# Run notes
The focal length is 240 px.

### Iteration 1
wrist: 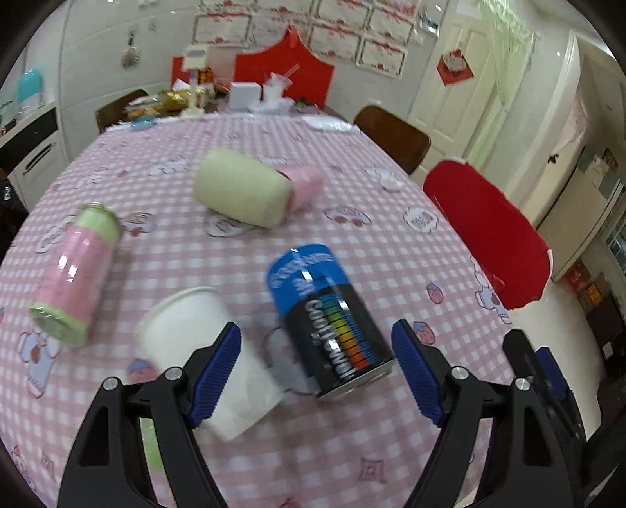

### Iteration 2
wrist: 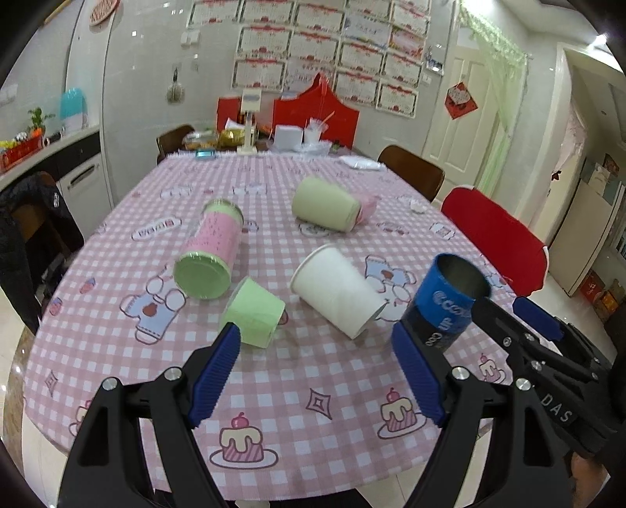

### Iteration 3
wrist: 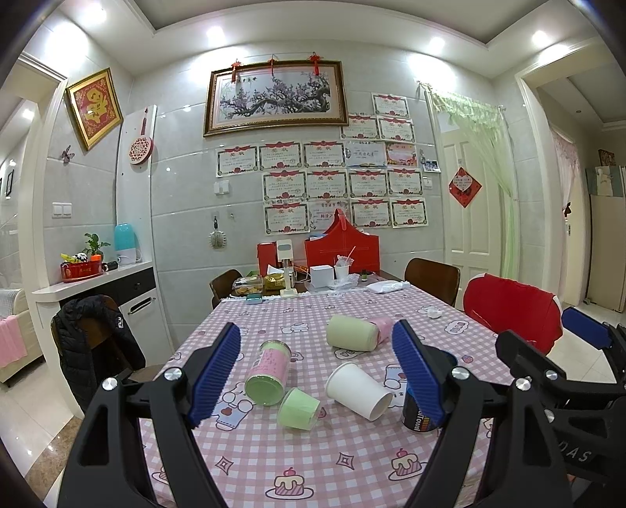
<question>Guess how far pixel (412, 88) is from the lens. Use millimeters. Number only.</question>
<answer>1411</answer>
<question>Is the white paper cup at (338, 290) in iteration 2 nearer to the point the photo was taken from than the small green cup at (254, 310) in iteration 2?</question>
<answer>No.</answer>
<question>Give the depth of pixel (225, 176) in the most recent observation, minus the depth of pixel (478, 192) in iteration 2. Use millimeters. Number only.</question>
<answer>765</answer>
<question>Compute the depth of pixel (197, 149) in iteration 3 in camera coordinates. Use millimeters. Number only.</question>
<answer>1365</answer>
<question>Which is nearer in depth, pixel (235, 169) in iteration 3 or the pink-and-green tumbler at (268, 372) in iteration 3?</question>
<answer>pink-and-green tumbler at (268, 372) in iteration 3</answer>
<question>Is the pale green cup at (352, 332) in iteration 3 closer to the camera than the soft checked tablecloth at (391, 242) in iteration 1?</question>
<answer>No.</answer>
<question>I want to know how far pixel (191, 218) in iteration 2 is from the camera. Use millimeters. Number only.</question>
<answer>392</answer>
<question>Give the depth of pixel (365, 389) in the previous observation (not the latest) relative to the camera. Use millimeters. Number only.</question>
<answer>207</answer>
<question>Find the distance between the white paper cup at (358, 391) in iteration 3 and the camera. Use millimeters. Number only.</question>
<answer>311</answer>
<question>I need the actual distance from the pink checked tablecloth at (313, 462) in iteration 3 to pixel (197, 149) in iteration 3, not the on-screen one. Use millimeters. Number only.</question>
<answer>1712</answer>
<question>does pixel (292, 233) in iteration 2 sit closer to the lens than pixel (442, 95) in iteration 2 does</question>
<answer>Yes.</answer>
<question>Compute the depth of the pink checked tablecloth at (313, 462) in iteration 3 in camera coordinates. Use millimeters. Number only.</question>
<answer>231</answer>
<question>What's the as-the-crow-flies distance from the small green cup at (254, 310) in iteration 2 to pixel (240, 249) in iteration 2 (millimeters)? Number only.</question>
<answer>169</answer>
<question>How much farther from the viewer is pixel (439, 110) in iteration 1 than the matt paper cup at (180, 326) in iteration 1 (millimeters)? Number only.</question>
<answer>1541</answer>
